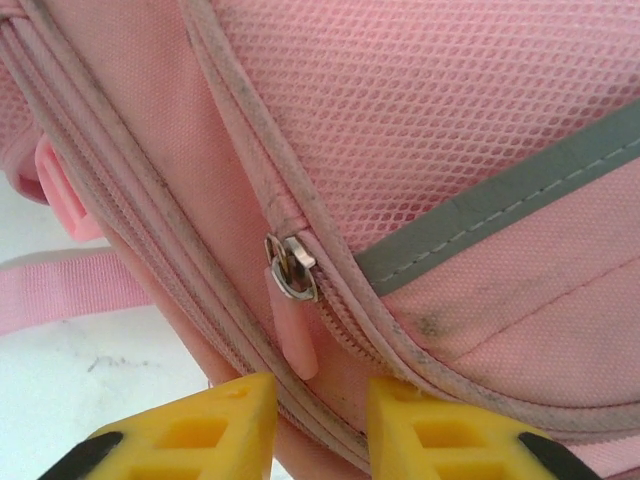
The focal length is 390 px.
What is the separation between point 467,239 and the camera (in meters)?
0.07

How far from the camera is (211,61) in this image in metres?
0.08

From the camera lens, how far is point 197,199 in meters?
0.08

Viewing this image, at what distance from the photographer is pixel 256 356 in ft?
0.30

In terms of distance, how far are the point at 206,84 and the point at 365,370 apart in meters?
0.07

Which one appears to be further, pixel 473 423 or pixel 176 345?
pixel 176 345

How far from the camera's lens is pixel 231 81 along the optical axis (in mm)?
75

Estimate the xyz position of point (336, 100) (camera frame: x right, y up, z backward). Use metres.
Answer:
(0.003, 0.027, -0.075)

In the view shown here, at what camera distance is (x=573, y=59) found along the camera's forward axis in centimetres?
7.0

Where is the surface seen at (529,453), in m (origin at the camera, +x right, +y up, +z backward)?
(0.032, -0.032, -0.059)

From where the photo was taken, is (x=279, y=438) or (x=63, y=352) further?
(x=63, y=352)

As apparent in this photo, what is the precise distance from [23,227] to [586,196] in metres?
0.19

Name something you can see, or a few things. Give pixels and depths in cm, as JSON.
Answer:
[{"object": "metal zip slider", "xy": [290, 265], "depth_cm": 7.7}]

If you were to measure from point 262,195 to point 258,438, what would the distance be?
0.05 metres

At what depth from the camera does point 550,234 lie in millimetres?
73

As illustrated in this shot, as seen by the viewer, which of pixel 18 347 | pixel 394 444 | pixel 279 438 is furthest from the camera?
pixel 18 347

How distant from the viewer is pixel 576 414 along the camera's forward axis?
0.252ft

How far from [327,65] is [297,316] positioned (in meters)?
0.05
